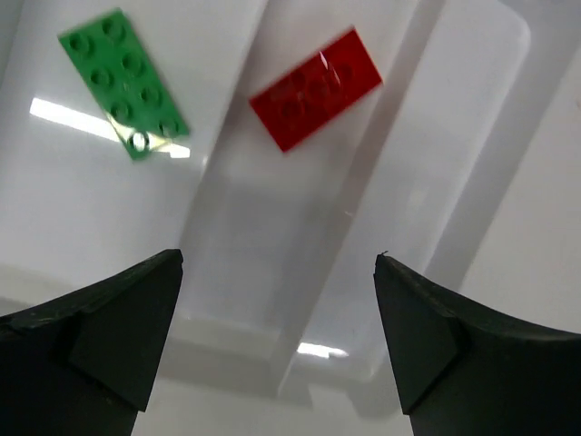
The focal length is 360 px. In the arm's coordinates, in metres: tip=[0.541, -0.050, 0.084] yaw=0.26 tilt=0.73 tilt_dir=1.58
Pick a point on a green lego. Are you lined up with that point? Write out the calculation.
Green lego: pixel (105, 52)
Spot straight below the gripper: (258, 231)
Offset right in the picture ≈ -0.073 m
Offset up in the picture ≈ 0.091 m
Picture right, in the arm's axes = (cos(yaw), sin(yaw)) = (cos(0.26), sin(0.26)) = (0.966, 0.257)
Picture up, in the arm's axes = (-sin(yaw), cos(yaw)) = (-0.257, 0.966)
Move = offset right · picture right + offset up · picture up = -0.073 · (0.966, 0.257) + 0.091 · (-0.257, 0.966) = (-0.094, 0.069) m
Goal = tip + move = (0.541, -0.050) + (-0.094, 0.069) = (0.447, 0.019) m
Length of the move = √((-0.094)² + 0.069²) = 0.117 m
Lined up (within 0.02 m)? 0.117 ≥ 0.02, so no
